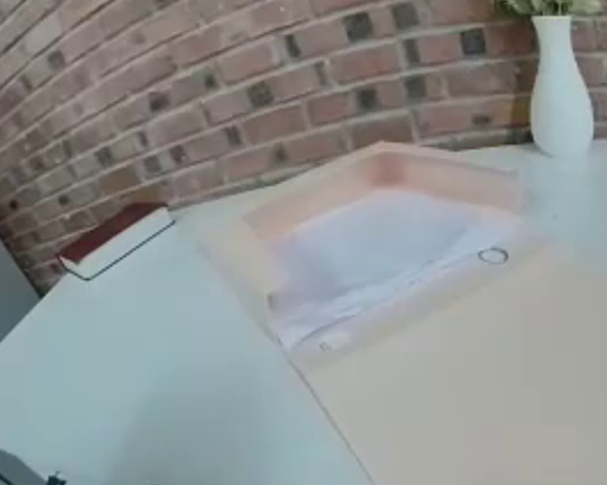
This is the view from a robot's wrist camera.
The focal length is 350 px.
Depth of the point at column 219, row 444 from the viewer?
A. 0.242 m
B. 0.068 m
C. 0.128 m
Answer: A.
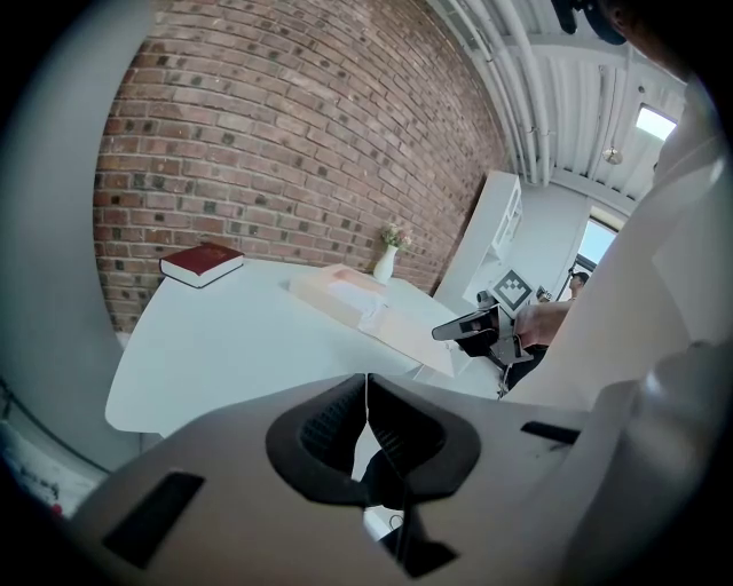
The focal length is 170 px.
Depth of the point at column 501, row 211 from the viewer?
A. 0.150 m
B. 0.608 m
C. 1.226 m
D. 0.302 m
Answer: C.
